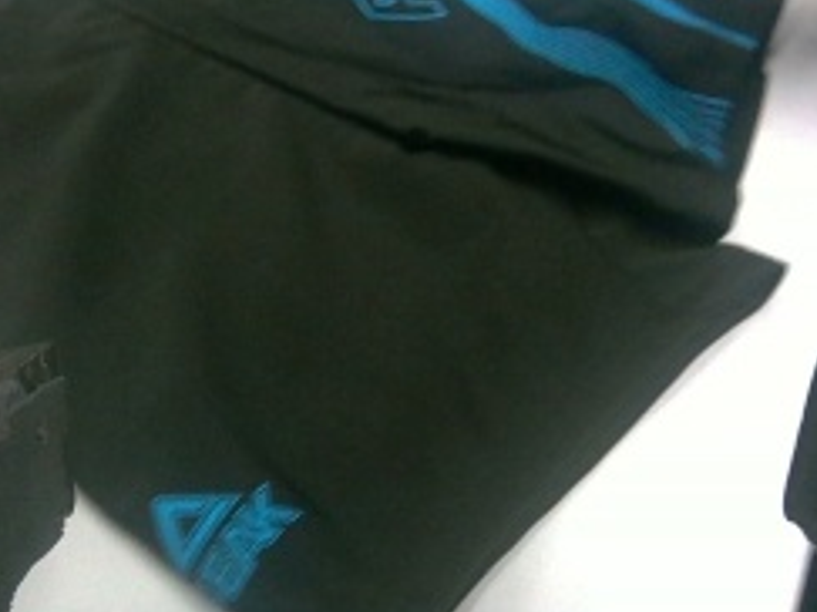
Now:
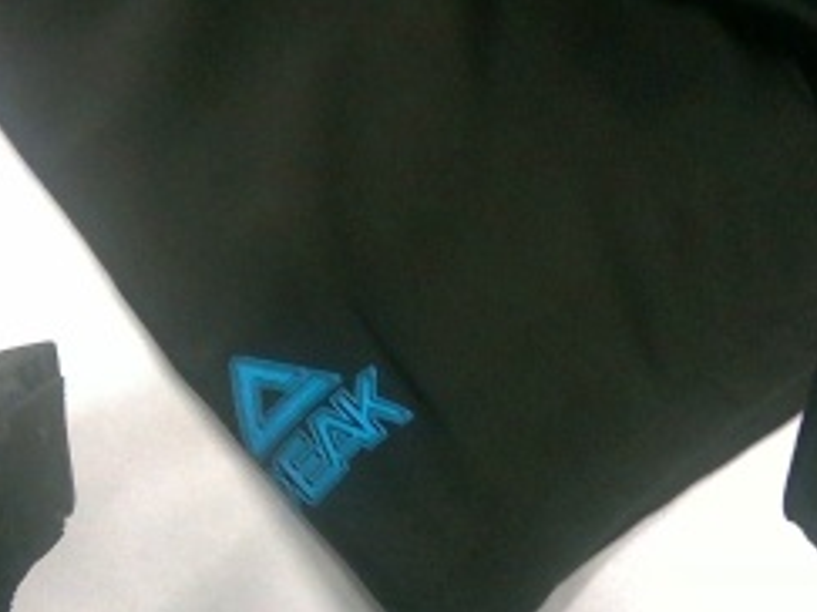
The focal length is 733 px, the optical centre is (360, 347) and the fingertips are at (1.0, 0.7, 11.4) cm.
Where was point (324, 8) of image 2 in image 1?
[184, 207]
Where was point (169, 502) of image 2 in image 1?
out of view
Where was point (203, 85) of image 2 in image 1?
[95, 285]
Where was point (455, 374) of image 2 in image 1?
[331, 475]
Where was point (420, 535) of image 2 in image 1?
[321, 605]
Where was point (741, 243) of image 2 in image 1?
[537, 334]
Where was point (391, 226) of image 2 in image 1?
[264, 370]
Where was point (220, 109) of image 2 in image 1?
[112, 301]
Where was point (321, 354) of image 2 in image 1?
[222, 481]
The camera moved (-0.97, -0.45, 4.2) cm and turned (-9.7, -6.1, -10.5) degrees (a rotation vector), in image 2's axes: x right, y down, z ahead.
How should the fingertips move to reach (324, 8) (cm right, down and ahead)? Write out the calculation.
Match in image 1: (184, 207)
Lens distortion: small
Corrected for the turn = (184, 207) rotated by (9.7, 6.1, 10.5) degrees = (298, 53)
Shift in y = 53 − 8 = 45 px
Pixels from centre = 53 − 347 = -294 px
Depth = (focal length × move down − pixels from centre × move ahead) ÷ shift = (733 × (-0.45) − (-294) × 4.2) ÷ 45 = (-329.85 − (-1234.8)) ÷ 45 = 904.95 ÷ 45 = 20.1 cm
Right of the camera = (x − centre x) × depth ÷ focal length = (324 − 360) × 20.1 ÷ 733 = -1.0 cm
Down from the camera = (y − centre y) × depth ÷ focal length = (8 − 347) × 20.1 ÷ 733 = -9.3 cm
From the fingertips = (right, down, depth) − fingertips = (-1.0, -9.3, 20.1) − (1.0, 0.7, 11.4) = (-2.0, -10.0, 8.7) cm
Between the fingers? no
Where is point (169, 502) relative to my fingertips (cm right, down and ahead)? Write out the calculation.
Match in image 1: out of view, so can't triangulate
Estimated depth ≈ 13.6 cm
Right of the camera = (x − centre x) × depth ÷ focal length = (169 − 360) × 13.6 ÷ 733 = -3.5 cm
Down from the camera = (y − centre y) × depth ÷ focal length = (502 − 347) × 13.6 ÷ 733 = 2.9 cm
From the fingertips = (right, down, depth) − fingertips = (-3.5, 2.9, 13.6) − (1.0, 0.7, 11.4) = (-4.5, 2.2, 2.2) cm
Between the fingers? no
